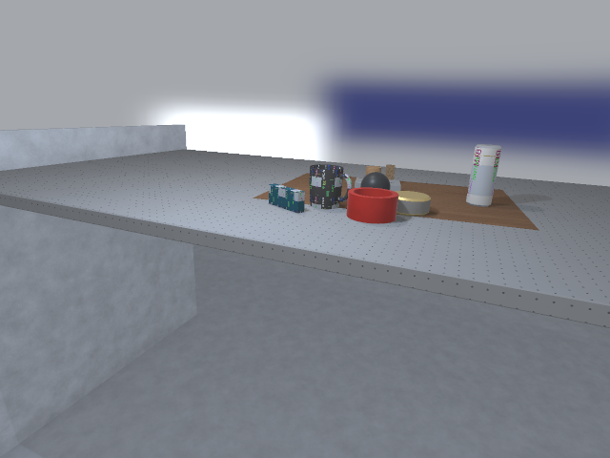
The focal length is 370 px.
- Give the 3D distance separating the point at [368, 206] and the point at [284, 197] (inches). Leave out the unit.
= 7.0
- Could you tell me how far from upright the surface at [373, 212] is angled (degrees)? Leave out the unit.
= 0
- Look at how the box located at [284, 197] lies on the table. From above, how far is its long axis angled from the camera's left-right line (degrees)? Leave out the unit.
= 49
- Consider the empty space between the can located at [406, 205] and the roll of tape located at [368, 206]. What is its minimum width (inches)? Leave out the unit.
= 0.4
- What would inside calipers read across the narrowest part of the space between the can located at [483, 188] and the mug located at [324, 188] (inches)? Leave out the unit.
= 11.5
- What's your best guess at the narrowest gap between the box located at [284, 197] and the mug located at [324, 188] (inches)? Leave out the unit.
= 1.5
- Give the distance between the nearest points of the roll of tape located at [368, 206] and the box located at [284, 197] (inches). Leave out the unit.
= 3.3
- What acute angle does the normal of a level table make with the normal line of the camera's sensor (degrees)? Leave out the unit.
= 72
